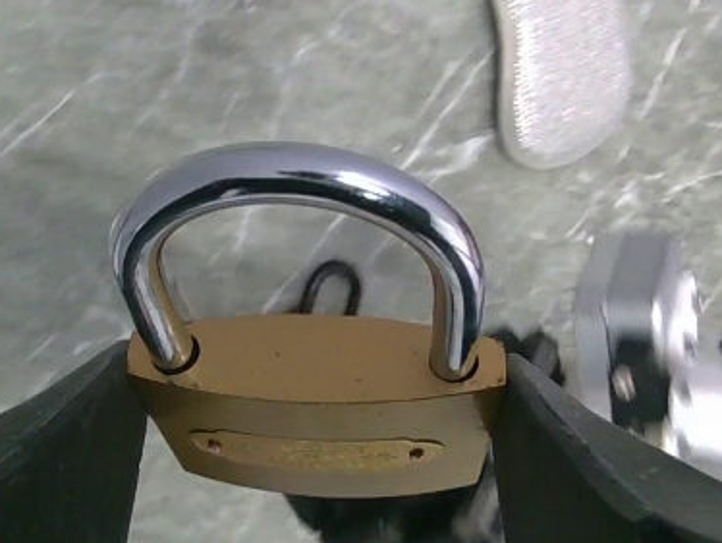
What's the distance to the surface at column 497, row 84 from the camera position? Answer: 38.8 centimeters
Measured from the camera, is the surface at column 37, row 314 farther than the surface at column 589, row 524? Answer yes or no. Answer: Yes
I'd like the distance from the camera to the surface at column 387, row 294. Answer: 39.2 centimeters
Camera-to-surface at column 531, row 379 range? Answer: 12.4 centimeters
Work out how far the surface at column 524, row 234 is from the camera's viewpoint. Answer: 43.3 centimeters
The surface at column 543, row 116 is how far from the camera? Answer: 39.5 centimeters
